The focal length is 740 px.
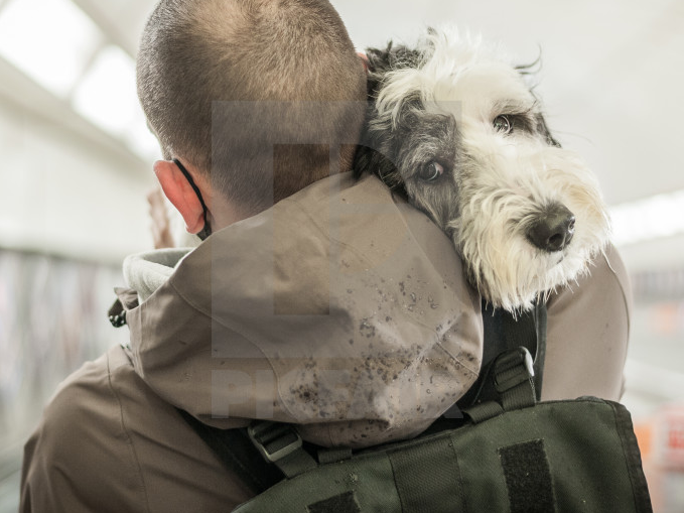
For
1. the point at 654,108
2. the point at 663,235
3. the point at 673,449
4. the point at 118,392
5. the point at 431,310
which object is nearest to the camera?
the point at 431,310

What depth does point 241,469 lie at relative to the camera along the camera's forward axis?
1.37m

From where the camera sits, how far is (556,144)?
196 cm

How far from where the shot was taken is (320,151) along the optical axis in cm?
131

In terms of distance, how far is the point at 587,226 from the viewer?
5.21 ft

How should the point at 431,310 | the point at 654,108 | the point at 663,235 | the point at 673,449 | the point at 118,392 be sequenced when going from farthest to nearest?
the point at 663,235, the point at 654,108, the point at 673,449, the point at 118,392, the point at 431,310

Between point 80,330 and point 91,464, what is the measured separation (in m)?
8.89

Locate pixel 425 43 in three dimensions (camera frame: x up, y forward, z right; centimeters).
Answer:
(54, 185, 21)

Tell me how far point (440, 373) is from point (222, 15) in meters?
0.70

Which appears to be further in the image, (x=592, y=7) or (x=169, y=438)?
(x=592, y=7)

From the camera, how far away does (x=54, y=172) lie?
8335mm

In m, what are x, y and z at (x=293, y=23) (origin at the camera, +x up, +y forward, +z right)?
(0.40, 1.25, -0.08)

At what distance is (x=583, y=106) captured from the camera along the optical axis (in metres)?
14.2

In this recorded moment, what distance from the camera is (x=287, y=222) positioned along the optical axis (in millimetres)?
1165

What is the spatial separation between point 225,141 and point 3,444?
6.85 m

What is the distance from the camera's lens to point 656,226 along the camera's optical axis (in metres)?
19.5

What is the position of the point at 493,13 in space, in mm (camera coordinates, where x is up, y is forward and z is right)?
(3505, 10554, 2180)

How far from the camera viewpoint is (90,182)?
9.71 m

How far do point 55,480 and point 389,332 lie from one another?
0.70m

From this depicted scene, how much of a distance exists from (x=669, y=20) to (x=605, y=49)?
4.84ft

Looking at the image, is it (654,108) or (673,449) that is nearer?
(673,449)

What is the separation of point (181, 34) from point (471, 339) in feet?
2.30

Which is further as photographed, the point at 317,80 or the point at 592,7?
the point at 592,7
